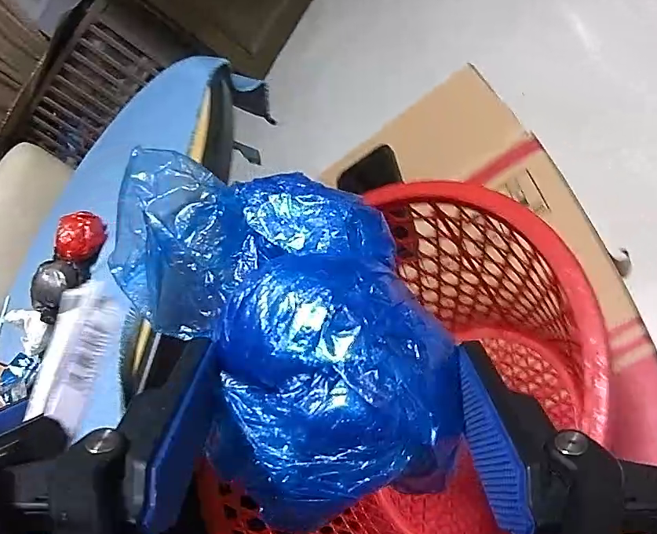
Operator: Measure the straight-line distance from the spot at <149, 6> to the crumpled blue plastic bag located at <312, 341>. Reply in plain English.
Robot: About 206.5 centimetres, straight-line.
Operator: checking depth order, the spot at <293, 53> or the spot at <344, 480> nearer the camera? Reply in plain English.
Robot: The spot at <344, 480> is closer.
